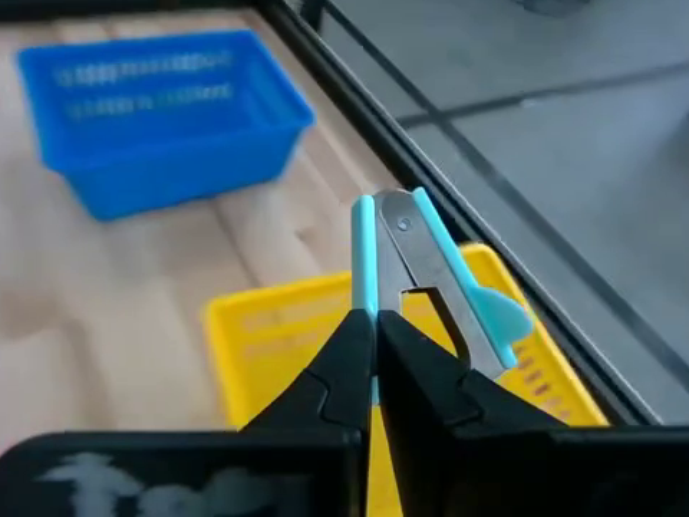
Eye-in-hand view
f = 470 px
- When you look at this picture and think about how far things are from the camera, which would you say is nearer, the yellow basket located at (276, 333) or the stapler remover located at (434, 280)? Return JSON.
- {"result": "stapler remover"}
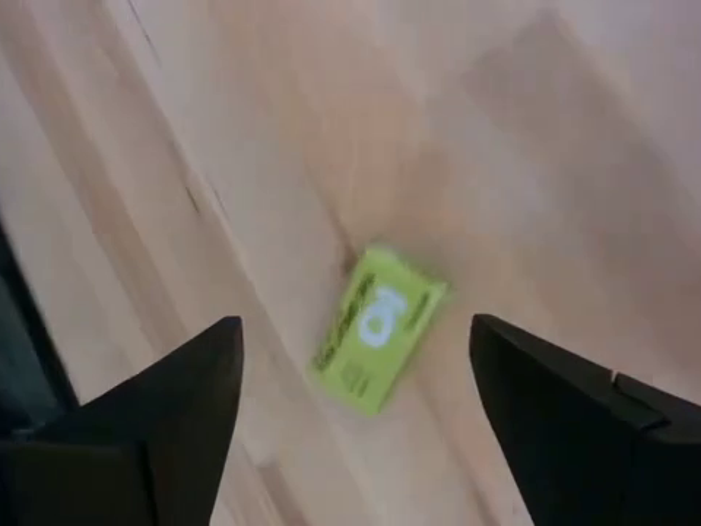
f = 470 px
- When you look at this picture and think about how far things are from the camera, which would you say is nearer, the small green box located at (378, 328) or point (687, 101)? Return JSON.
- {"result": "point (687, 101)"}
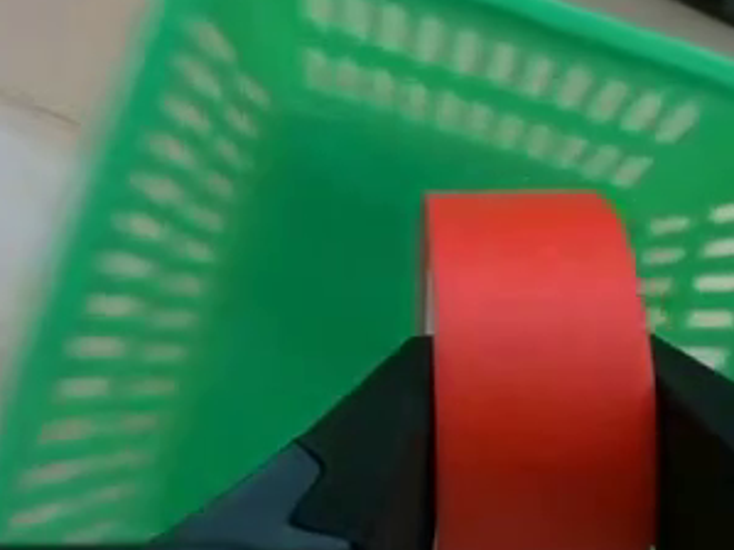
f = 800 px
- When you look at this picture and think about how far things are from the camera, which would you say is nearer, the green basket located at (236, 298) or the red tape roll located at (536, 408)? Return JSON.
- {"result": "red tape roll"}
